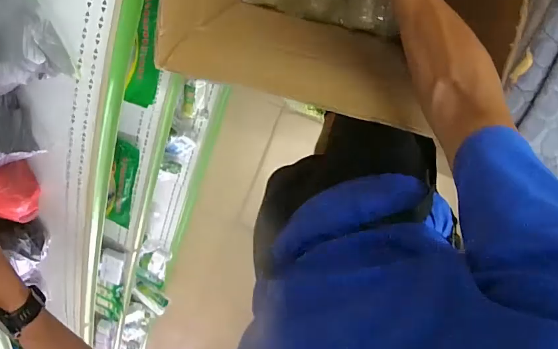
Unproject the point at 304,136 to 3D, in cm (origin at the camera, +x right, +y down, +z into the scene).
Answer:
(9.3, -13.9, 149.9)

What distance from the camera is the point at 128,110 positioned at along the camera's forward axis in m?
0.958

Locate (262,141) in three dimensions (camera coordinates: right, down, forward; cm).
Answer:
(-6.6, -13.2, 163.7)

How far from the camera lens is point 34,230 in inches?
28.79

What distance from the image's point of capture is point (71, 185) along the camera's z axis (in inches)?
26.56

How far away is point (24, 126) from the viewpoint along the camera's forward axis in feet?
1.905

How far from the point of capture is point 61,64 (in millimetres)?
524

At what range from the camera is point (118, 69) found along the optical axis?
1.788 ft

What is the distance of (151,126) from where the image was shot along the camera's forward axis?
96.8 centimetres

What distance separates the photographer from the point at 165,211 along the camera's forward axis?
1652mm

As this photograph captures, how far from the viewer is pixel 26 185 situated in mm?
642

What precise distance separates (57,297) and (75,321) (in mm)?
85

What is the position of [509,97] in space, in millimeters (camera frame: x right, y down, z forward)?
(540, -157, 828)
